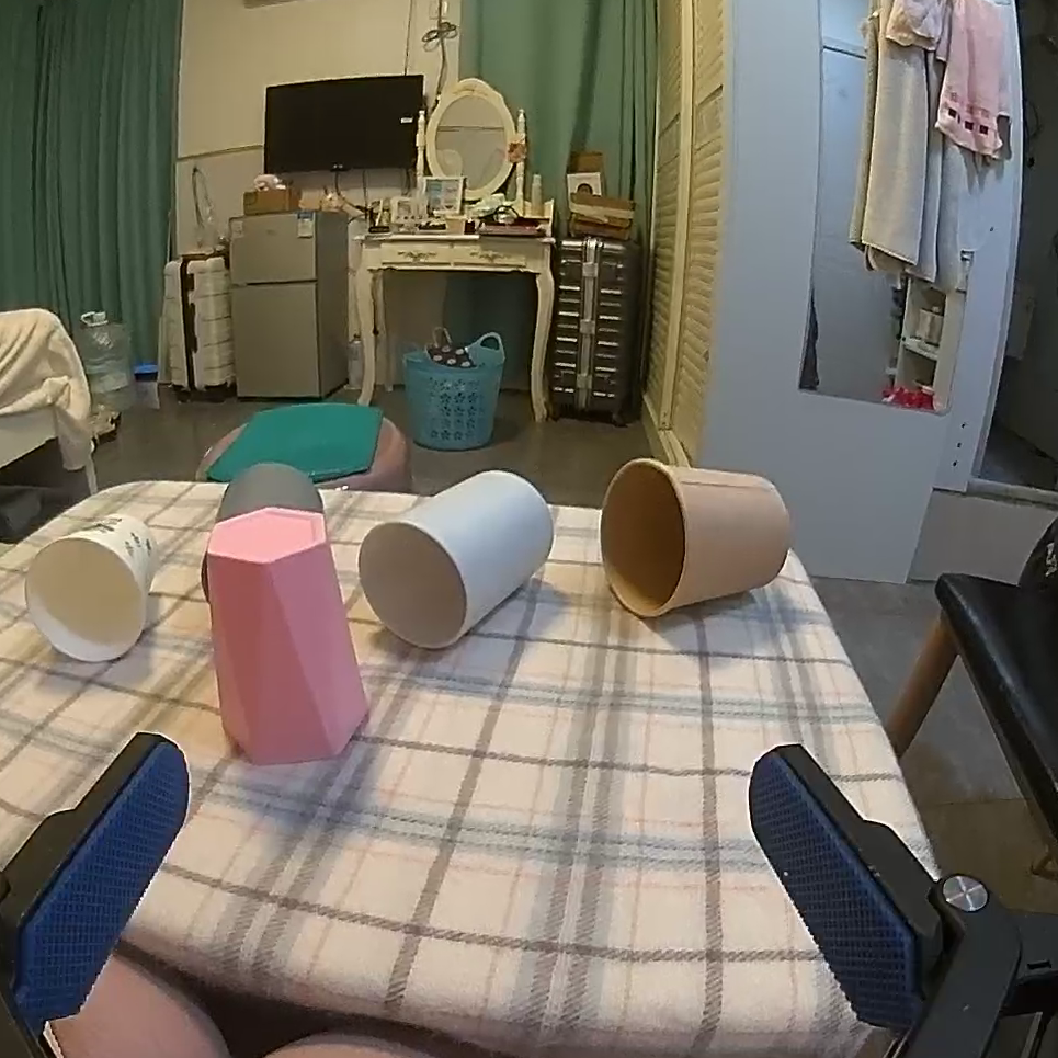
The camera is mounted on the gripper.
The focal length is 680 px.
- Let's figure out how wide the tan cup at (x=701, y=549) is.
- roughly 73 millimeters
- What's the straight distance from the plain white cup at (x=86, y=584) over to the tan cup at (x=701, y=549)?
- Close to 328 millimeters.
- If I'm looking through this camera, how far away is the tan cup at (x=701, y=549)?
- Its depth is about 343 millimeters.
